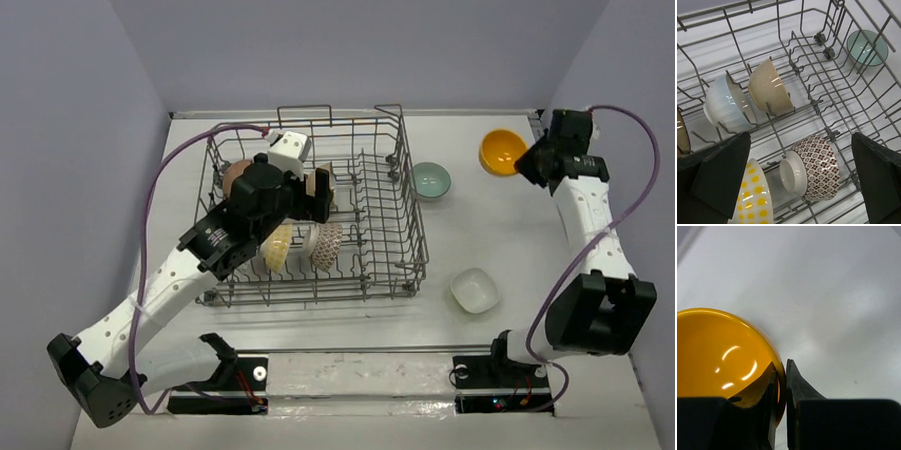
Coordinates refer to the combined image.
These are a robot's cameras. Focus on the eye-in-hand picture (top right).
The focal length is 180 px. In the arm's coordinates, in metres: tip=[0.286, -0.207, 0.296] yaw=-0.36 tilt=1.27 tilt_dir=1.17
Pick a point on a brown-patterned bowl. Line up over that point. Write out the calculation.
Brown-patterned bowl: pixel (820, 168)
Going straight down, the gripper lands at: (794, 159)
Gap right in the picture ≈ 0.039 m
Gap up in the picture ≈ -0.015 m
Picture right, in the arm's axes = (cos(yaw), sin(yaw)) = (cos(-0.36), sin(-0.36)) = (0.936, -0.352)
Picture up, in the arm's axes = (-sin(yaw), cos(yaw)) = (0.352, 0.936)
Move = gap right * picture right + gap up * picture up = 0.039 * (0.936, -0.352) + (-0.015) * (0.352, 0.936) = (0.031, -0.028) m
Target = tip + move = (0.286, -0.207) + (0.031, -0.028) = (0.317, -0.235) m
Length of the move = sqrt(0.031^2 + (-0.028)^2) = 0.042 m
Already lined up (within 0.02 m)? 0.042 >= 0.02, so no
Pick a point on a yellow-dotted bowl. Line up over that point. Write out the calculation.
Yellow-dotted bowl: pixel (753, 196)
Going straight down, the gripper lands at: (794, 159)
Gap right in the picture ≈ -0.057 m
Gap up in the picture ≈ -0.053 m
Picture right, in the arm's axes = (cos(yaw), sin(yaw)) = (cos(-0.36), sin(-0.36)) = (0.936, -0.352)
Picture up, in the arm's axes = (-sin(yaw), cos(yaw)) = (0.352, 0.936)
Move = gap right * picture right + gap up * picture up = -0.057 * (0.936, -0.352) + (-0.053) * (0.352, 0.936) = (-0.072, -0.030) m
Target = tip + move = (0.286, -0.207) + (-0.072, -0.030) = (0.214, -0.237) m
Length of the move = sqrt((-0.072)^2 + (-0.030)^2) = 0.078 m
Already lined up (within 0.02 m)? 0.078 >= 0.02, so no
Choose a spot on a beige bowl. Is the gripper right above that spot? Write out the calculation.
Beige bowl: pixel (770, 85)
Going straight down, the gripper lands at: (794, 159)
Gap right in the picture ≈ -0.046 m
Gap up in the picture ≈ 0.129 m
Picture right, in the arm's axes = (cos(yaw), sin(yaw)) = (cos(-0.36), sin(-0.36)) = (0.936, -0.352)
Picture up, in the arm's axes = (-sin(yaw), cos(yaw)) = (0.352, 0.936)
Move = gap right * picture right + gap up * picture up = -0.046 * (0.936, -0.352) + 0.129 * (0.352, 0.936) = (0.002, 0.137) m
Target = tip + move = (0.286, -0.207) + (0.002, 0.137) = (0.288, -0.070) m
Length of the move = sqrt(0.002^2 + 0.137^2) = 0.137 m
Lined up (within 0.02 m)? 0.137 >= 0.02, so no
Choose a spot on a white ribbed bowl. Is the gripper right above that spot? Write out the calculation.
White ribbed bowl: pixel (728, 103)
Going straight down, the gripper lands at: (794, 159)
Gap right in the picture ≈ -0.113 m
Gap up in the picture ≈ 0.090 m
Picture right, in the arm's axes = (cos(yaw), sin(yaw)) = (cos(-0.36), sin(-0.36)) = (0.936, -0.352)
Picture up, in the arm's axes = (-sin(yaw), cos(yaw)) = (0.352, 0.936)
Move = gap right * picture right + gap up * picture up = -0.113 * (0.936, -0.352) + 0.090 * (0.352, 0.936) = (-0.074, 0.124) m
Target = tip + move = (0.286, -0.207) + (-0.074, 0.124) = (0.212, -0.083) m
Length of the move = sqrt((-0.074)^2 + 0.124^2) = 0.144 m
Lined up (within 0.02 m)? 0.144 >= 0.02, so no
